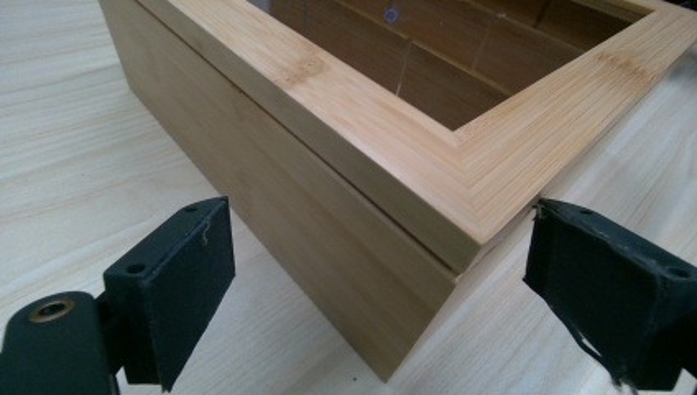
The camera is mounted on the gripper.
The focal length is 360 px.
Is the spot at pixel [485, 221] nearer the camera than the spot at pixel [327, 165], or is it the reverse?

the spot at pixel [485, 221]

Does the spot at pixel [513, 348] fall at a range of less than 6 centimetres from the camera?

nope

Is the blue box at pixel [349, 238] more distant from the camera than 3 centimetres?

I can't spot any blue box.

Does this frame include the tea box?

yep

